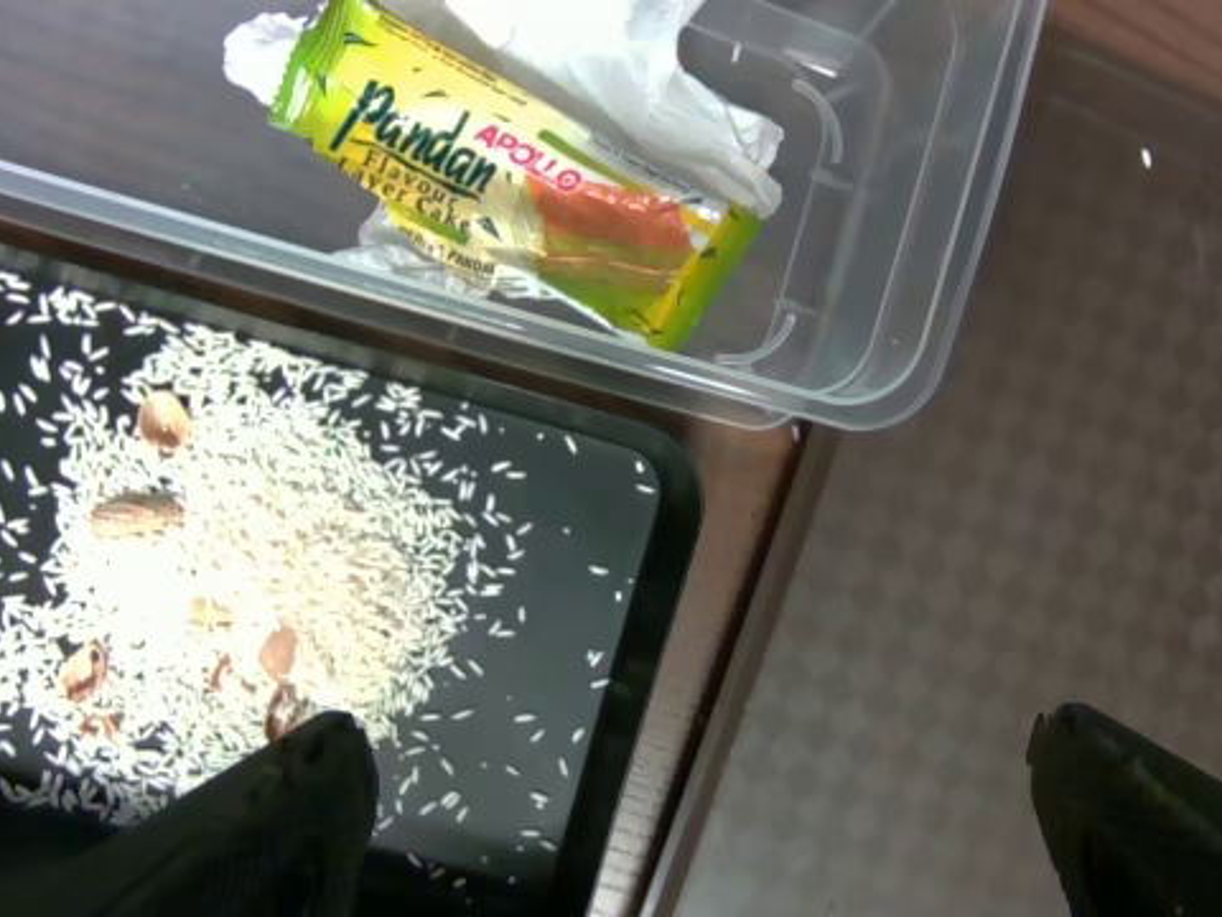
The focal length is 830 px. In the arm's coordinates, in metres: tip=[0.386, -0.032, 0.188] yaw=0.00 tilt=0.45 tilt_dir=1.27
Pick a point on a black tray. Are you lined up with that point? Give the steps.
Black tray: pixel (614, 523)
Going straight down, the gripper lands at: (613, 542)
Gap right in the image ≈ 0.000 m
Gap up in the image ≈ 0.007 m
Image right, in the arm's axes = (cos(yaw), sin(yaw)) = (cos(0.00), sin(0.00)) = (1.000, 0.000)
Image up, in the arm's axes = (-sin(yaw), cos(yaw)) = (0.000, 1.000)
Move = gap right · image right + gap up · image up = 0.000 · (1.000, 0.000) + 0.007 · (0.000, 1.000) = (0.000, 0.007) m
Target = tip + move = (0.386, -0.032) + (0.000, 0.007) = (0.386, -0.025) m
Distance to move = √(0.000² + 0.007²) = 0.007 m
Lined up (within 0.02 m)? 0.007 < 0.02, so yes
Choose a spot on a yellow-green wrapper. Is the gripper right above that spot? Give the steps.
Yellow-green wrapper: pixel (512, 192)
Going straight down, the gripper lands at: (613, 542)
Gap right in the image ≈ -0.033 m
Gap up in the image ≈ 0.109 m
Image right, in the arm's axes = (cos(yaw), sin(yaw)) = (cos(0.00), sin(0.00)) = (1.000, 0.000)
Image up, in the arm's axes = (-sin(yaw), cos(yaw)) = (0.000, 1.000)
Move = gap right · image right + gap up · image up = -0.033 · (1.000, 0.000) + 0.109 · (0.000, 1.000) = (-0.033, 0.109) m
Target = tip + move = (0.386, -0.032) + (-0.033, 0.109) = (0.353, 0.077) m
Distance to move = √((-0.033)² + 0.109²) = 0.114 m
Lined up (within 0.02 m)? 0.114 ≥ 0.02, so no
